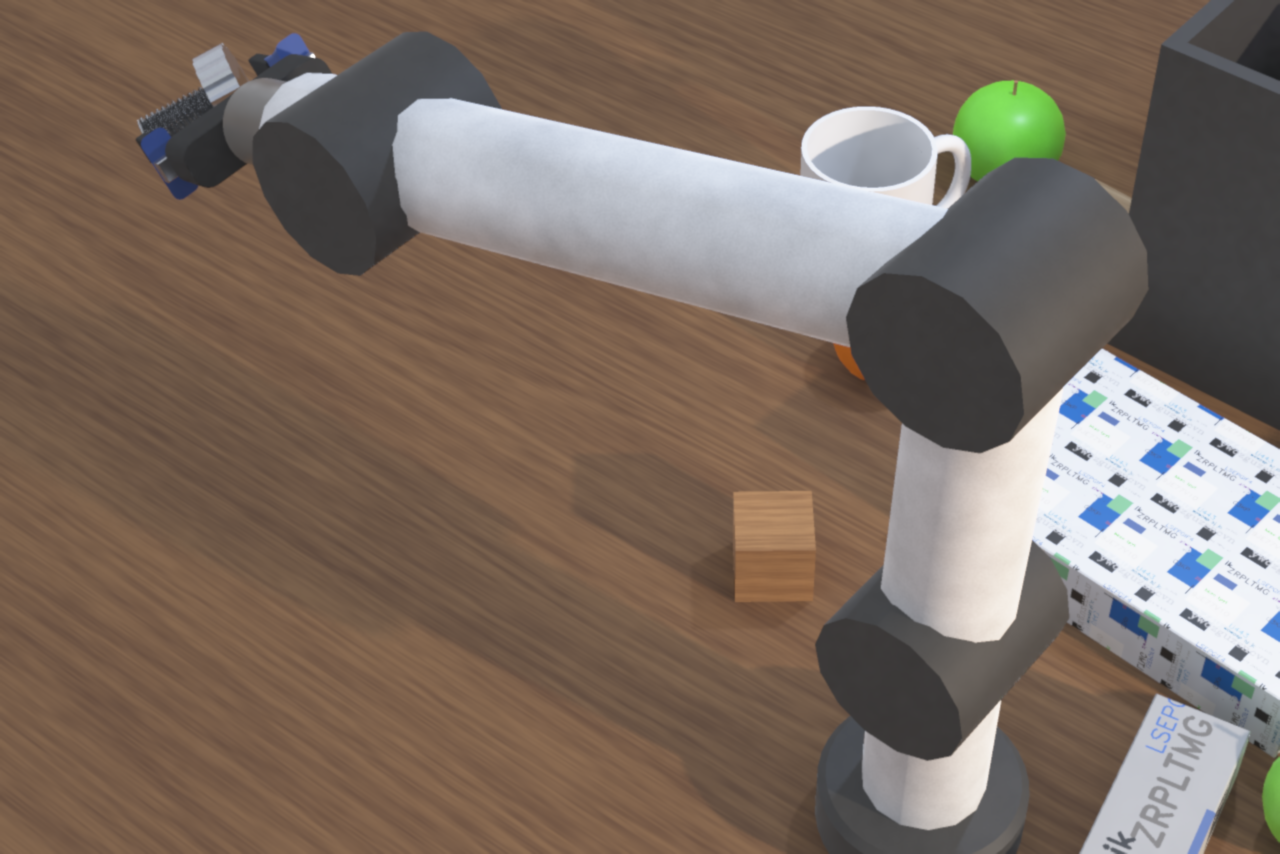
Prompt: Along the viewing direction, how far away is pixel x=1077, y=436? In cm, please.
Response: 114

Prompt: Which is closer to the camera if you compare pixel x=1086, y=328 and the cube at x=773, y=546?
Response: pixel x=1086, y=328

Prompt: Tell me how far into the scene pixel x=959, y=811 sits, measured from the camera. In cm, please.
Response: 97

Prompt: Check whether the distance from the camera to pixel x=696, y=459 exceeds 200 centimeters.
Response: No.

Prompt: Between pixel x=1077, y=436 and the cube at x=773, y=546, what's the distance? In cm, please.
Response: 19

Prompt: From this vantage point, how far off is pixel x=747, y=788? In cm, please.
Response: 104

